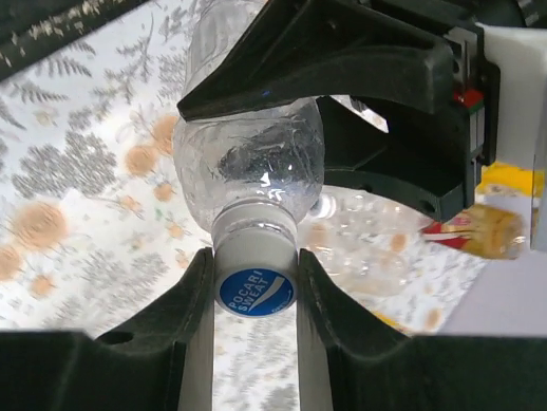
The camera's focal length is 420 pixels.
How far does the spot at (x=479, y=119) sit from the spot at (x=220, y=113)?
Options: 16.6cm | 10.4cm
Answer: 10.4cm
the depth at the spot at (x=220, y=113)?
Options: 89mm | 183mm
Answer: 183mm
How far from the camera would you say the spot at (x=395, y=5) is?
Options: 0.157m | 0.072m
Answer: 0.157m
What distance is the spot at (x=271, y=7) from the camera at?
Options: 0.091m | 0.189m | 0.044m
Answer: 0.189m
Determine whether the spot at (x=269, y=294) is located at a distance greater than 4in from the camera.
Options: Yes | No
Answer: Yes
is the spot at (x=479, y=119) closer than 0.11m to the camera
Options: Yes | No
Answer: No
